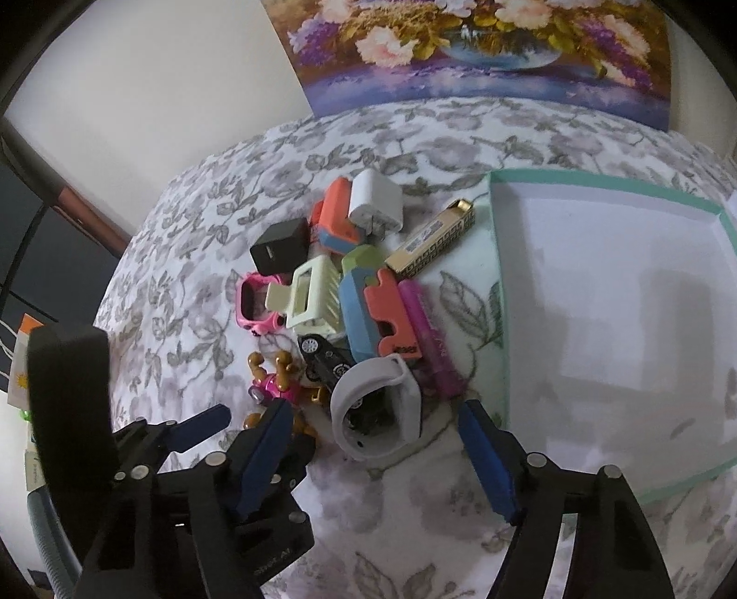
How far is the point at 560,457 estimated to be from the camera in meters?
0.117

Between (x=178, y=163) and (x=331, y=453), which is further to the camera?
(x=178, y=163)

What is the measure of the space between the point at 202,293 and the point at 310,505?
0.249m

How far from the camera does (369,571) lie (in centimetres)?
11.7

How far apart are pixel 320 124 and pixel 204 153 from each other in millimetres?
364

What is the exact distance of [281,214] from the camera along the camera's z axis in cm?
28.5

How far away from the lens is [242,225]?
321 mm

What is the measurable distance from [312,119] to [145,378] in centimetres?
47.4

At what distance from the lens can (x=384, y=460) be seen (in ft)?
0.503

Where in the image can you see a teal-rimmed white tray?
[501,296]

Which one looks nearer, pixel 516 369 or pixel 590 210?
pixel 516 369

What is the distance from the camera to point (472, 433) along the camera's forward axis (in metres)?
0.097

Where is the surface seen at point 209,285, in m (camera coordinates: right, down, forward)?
(-0.180, -0.019, 0.288)

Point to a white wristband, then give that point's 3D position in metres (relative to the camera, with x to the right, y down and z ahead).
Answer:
(405, 384), at (0.018, 0.040, 0.132)

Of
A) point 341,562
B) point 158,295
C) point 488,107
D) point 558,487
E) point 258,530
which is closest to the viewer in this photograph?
point 558,487

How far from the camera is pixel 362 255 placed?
0.209m

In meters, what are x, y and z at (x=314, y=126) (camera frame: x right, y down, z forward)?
(-0.088, -0.284, 0.401)

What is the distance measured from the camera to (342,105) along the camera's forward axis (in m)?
0.388

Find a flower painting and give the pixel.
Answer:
[484, 49]

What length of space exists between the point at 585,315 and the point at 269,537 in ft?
0.693
